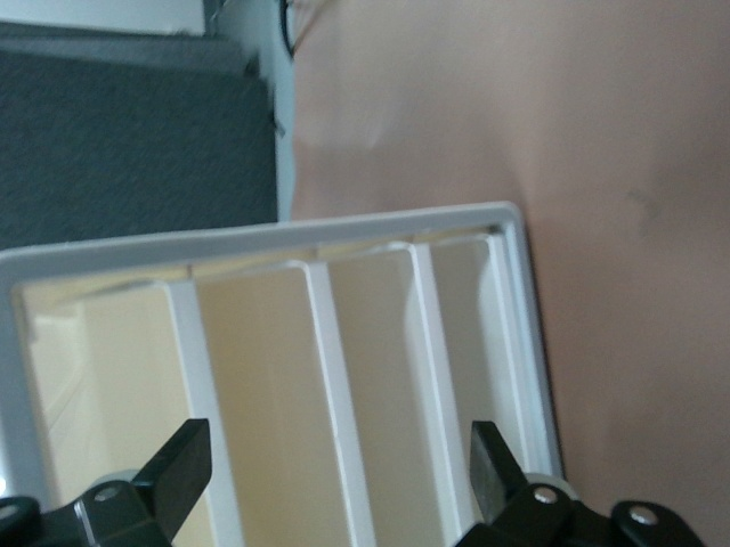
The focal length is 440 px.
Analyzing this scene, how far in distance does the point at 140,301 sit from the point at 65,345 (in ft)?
0.111

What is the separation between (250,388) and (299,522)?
0.073 m

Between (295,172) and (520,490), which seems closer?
(520,490)

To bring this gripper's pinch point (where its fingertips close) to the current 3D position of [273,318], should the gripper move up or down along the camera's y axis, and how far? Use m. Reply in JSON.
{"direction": "up", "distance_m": 0.042}

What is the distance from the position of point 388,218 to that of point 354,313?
5.6cm

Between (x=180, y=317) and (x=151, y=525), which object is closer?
(x=151, y=525)

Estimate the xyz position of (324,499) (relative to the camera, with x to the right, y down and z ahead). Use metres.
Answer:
(-0.023, 0.113, 0.225)

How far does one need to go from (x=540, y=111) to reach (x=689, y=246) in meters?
0.123

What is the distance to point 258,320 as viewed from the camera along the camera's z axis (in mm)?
214

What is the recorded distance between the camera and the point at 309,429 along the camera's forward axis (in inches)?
8.79

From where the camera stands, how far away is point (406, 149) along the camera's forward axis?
41.1cm

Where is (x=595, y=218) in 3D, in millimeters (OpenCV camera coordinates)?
(135, -36, 260)

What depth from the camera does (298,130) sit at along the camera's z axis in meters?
0.621

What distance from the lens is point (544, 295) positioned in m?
0.299

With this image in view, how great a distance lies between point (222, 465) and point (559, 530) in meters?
0.151

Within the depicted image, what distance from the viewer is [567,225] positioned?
0.910 feet

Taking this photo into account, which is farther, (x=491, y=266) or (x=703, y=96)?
(x=491, y=266)

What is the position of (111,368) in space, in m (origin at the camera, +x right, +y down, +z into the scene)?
(-0.112, 0.039, 0.191)

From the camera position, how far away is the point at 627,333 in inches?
9.93

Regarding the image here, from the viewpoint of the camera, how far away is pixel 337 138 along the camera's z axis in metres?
0.523

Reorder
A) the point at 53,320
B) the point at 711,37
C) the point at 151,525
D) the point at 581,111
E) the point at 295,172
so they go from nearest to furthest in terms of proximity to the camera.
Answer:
the point at 151,525 → the point at 53,320 → the point at 711,37 → the point at 581,111 → the point at 295,172

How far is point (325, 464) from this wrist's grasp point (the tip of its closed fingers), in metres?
0.071

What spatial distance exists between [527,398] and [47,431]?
0.882 feet

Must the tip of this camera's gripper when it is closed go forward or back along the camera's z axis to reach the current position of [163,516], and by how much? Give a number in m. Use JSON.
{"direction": "back", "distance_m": 0.049}

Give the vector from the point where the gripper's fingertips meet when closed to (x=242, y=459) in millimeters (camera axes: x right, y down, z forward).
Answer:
(-49, 22, 41)

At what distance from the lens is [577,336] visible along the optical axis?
0.923 feet

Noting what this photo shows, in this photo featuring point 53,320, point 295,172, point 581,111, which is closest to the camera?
point 53,320
